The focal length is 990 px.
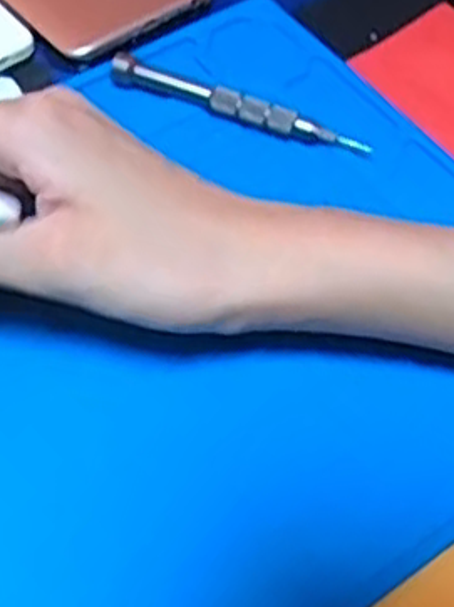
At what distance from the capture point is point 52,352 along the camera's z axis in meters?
0.32

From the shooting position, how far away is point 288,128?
383 mm

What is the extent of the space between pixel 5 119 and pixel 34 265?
4.4 centimetres

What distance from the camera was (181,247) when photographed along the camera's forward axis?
0.28m

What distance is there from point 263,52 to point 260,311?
0.524 ft

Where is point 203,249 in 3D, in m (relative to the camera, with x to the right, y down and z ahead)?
(-0.007, -0.015, 0.286)

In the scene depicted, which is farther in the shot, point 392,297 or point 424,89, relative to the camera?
point 424,89

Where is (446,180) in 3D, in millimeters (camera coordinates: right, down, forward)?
(83, -46, 382)

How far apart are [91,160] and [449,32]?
21.2 cm

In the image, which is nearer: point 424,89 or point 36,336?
point 36,336

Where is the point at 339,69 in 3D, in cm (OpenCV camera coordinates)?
(4.5, -9.3, 41.0)

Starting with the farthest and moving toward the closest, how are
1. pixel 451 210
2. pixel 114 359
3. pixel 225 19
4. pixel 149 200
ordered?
pixel 225 19
pixel 451 210
pixel 114 359
pixel 149 200

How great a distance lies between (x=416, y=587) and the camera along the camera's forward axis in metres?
0.28

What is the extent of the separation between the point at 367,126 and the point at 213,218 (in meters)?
0.13

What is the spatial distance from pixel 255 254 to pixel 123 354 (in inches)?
2.45

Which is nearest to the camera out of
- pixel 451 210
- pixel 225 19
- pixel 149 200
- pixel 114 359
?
pixel 149 200

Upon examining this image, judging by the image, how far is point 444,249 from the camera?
0.29 metres

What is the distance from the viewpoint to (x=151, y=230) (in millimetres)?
283

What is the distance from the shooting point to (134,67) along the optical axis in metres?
0.40

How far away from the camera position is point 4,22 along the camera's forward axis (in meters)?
0.40

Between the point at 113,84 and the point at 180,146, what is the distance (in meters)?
0.04

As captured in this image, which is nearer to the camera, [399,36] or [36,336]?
[36,336]

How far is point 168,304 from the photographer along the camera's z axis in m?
0.28
